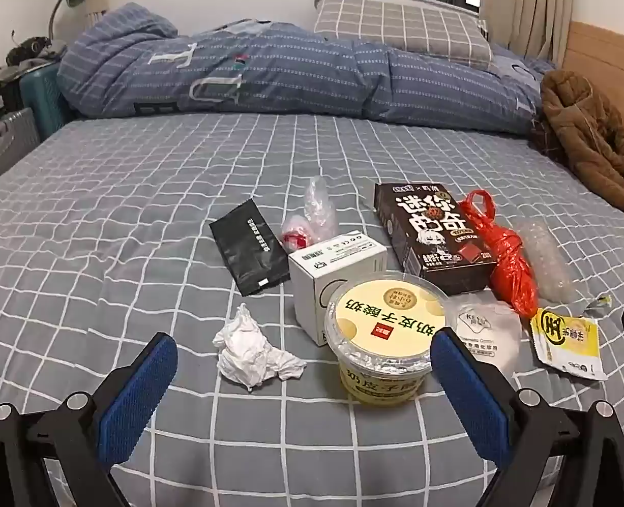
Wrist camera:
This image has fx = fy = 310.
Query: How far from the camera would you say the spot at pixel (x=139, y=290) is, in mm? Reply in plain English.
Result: In this image, the depth of the spot at pixel (x=139, y=290) is roughly 275 millimeters.
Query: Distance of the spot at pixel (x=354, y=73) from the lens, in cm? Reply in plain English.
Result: Along the camera's viewing axis, the spot at pixel (x=354, y=73) is 70.5 centimeters out.
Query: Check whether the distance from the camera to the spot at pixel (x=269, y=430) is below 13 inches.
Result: yes
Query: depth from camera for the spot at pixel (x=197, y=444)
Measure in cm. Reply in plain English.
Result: The spot at pixel (x=197, y=444) is at a depth of 17.7 centimeters.
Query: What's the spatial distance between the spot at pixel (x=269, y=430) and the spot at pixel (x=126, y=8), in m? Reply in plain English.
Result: The segment joining the spot at pixel (x=269, y=430) and the spot at pixel (x=126, y=8) has a length of 1.281 meters.
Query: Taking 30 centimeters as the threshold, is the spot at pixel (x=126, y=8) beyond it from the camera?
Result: yes
